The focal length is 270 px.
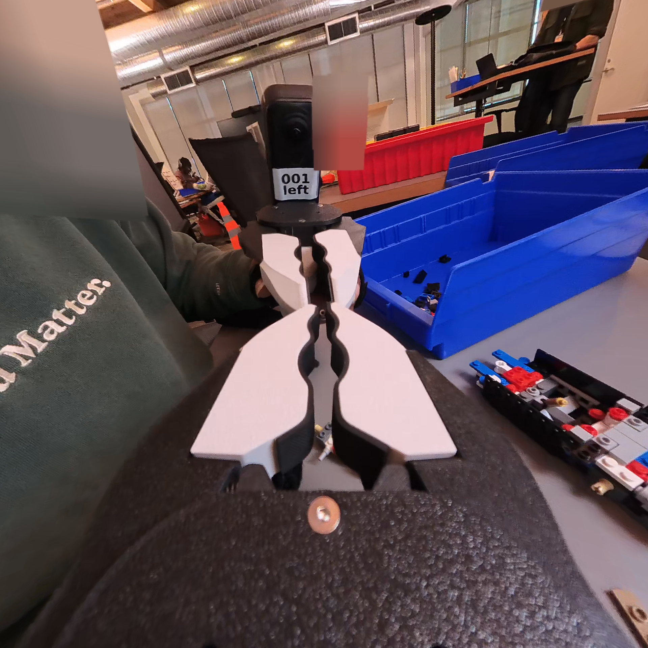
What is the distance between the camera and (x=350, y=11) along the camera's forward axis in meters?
4.534

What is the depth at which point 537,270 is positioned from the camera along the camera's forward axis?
24.0 centimetres

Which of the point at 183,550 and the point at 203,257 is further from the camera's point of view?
the point at 203,257

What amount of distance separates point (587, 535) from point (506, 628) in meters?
0.165

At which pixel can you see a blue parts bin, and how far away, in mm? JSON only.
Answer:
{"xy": [508, 273], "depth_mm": 226}

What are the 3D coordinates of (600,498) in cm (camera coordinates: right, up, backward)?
(15.5, -9.8, -15.2)

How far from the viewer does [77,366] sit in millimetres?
187

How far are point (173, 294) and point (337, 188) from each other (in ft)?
2.419

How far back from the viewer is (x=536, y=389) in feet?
0.660

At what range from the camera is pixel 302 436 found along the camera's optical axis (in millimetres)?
71

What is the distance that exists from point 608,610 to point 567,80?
390.9 cm

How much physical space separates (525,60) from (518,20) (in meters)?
4.154

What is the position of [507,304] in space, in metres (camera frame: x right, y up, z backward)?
(0.171, 0.018, -0.252)

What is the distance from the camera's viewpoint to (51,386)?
17.0cm

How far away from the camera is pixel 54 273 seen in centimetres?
19.6

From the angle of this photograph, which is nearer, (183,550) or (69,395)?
(183,550)

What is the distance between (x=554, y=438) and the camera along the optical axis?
0.552 feet

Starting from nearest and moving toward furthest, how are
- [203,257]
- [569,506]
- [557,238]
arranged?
[569,506] < [557,238] < [203,257]
